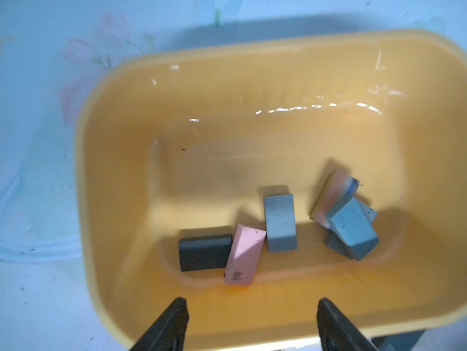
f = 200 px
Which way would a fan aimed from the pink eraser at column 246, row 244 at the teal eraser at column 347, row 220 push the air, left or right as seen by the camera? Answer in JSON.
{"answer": "right"}
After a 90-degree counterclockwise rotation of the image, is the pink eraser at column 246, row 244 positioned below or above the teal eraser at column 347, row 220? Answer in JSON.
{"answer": "below"}
